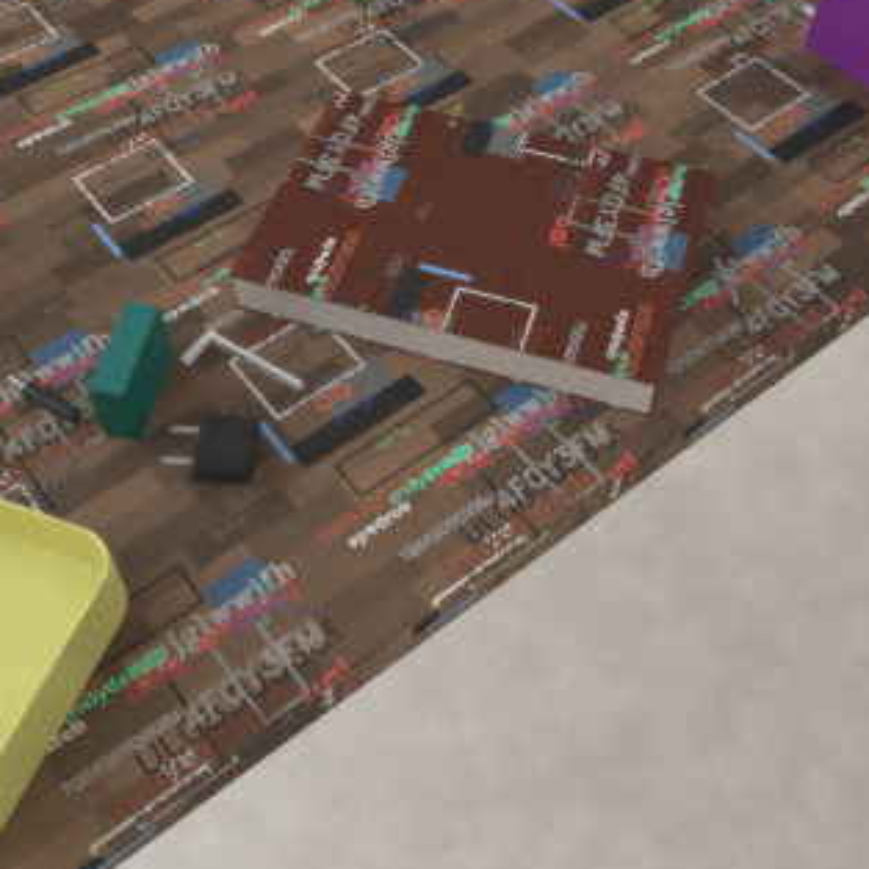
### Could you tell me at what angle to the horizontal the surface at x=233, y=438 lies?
0°

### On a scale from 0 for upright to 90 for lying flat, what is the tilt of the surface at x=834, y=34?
0°

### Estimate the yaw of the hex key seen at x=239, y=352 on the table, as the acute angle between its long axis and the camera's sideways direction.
34°

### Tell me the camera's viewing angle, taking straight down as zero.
34°

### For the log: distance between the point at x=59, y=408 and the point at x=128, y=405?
2 inches

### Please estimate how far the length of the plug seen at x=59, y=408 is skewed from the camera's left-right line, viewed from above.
32°

